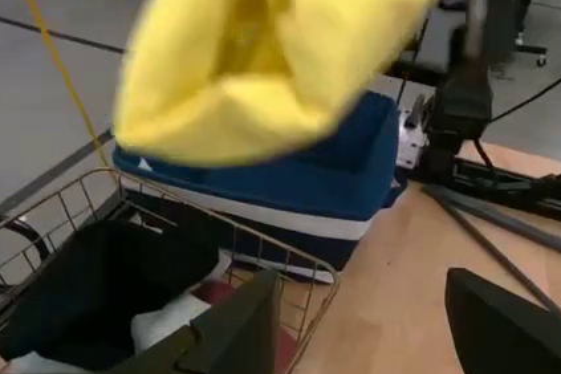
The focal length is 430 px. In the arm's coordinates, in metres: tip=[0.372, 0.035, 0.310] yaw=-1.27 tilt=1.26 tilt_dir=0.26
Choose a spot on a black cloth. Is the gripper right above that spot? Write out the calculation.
Black cloth: at (110, 284)
Spot straight below the gripper: below the picture
Offset right in the picture ≈ -0.155 m
Offset up in the picture ≈ 0.156 m
Picture right, in the arm's axes = (cos(yaw), sin(yaw)) = (cos(-1.27), sin(-1.27)) = (0.296, -0.955)
Picture up, in the arm's axes = (-sin(yaw), cos(yaw)) = (0.955, 0.296)
Move = offset right × picture right + offset up × picture up = -0.155 × (0.296, -0.955) + 0.156 × (0.955, 0.296) = (0.103, 0.194) m
New position = tip + move = (0.372, 0.035) + (0.103, 0.194) = (0.475, 0.229) m
Distance to move = √(0.103² + 0.194²) = 0.220 m
Lined up (within 0.02 m)? 0.220 ≥ 0.02, so no
